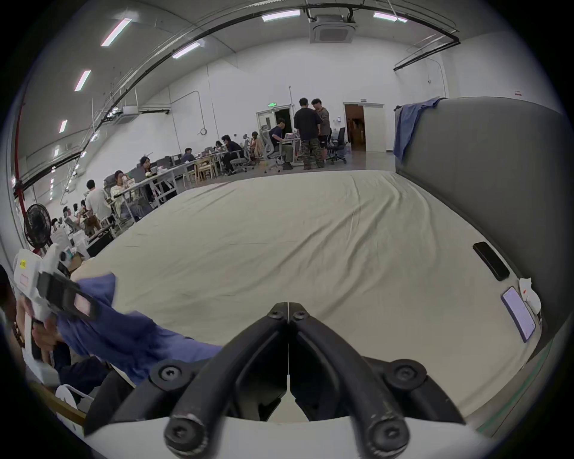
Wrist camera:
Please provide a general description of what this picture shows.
The picture shows a wide-angle view over a broad surface covered with a pale, wrinkled cloth, with dark gripper jaws in the foreground and people at desks and standing in a large white-walled room behind it.

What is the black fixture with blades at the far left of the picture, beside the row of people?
It is a fan.

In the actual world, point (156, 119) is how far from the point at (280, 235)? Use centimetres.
1084 cm

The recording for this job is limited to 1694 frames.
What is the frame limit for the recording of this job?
1694 frames

